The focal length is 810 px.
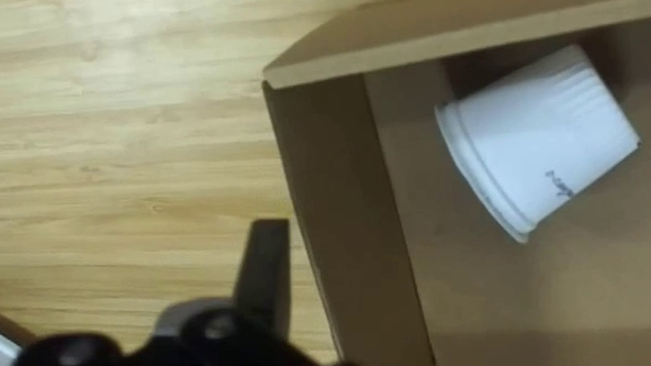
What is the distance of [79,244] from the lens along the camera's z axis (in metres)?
0.359

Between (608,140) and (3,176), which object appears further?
(3,176)

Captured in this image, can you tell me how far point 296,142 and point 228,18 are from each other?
0.261 feet

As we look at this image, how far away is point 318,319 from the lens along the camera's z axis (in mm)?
330

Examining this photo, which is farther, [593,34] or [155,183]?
[155,183]

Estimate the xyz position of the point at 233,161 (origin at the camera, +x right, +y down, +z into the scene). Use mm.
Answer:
(-35, -9, 313)

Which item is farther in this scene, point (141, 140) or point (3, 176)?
point (3, 176)

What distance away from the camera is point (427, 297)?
309 mm

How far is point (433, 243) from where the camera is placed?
29.9 cm

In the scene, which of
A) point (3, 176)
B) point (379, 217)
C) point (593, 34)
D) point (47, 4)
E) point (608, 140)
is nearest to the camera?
point (608, 140)

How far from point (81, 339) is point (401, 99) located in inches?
7.28

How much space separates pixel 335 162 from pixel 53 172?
151 millimetres

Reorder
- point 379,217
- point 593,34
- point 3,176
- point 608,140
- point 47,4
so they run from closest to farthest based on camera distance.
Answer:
1. point 608,140
2. point 593,34
3. point 379,217
4. point 47,4
5. point 3,176

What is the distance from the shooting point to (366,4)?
10.59 inches

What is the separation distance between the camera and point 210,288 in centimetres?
34.3

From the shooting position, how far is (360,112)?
27.5cm

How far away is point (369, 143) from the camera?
281mm

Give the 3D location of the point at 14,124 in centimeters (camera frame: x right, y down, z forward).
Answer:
(-13.0, -2.5, 34.4)

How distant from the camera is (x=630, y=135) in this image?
0.739ft

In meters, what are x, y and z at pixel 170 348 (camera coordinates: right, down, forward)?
(-0.022, 0.024, 0.118)

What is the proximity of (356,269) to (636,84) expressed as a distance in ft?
0.351

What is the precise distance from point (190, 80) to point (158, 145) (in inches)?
1.29

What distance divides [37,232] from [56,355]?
0.893ft
